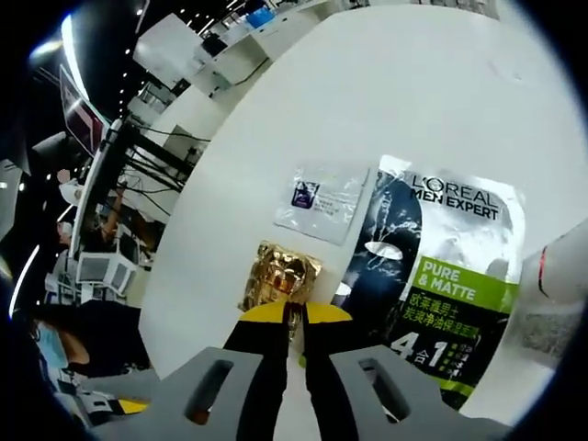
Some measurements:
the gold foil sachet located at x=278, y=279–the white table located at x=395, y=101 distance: 198 mm.
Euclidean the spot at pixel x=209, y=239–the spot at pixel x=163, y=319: 158 mm.
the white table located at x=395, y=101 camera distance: 152 mm.
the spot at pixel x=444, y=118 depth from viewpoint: 120 mm.
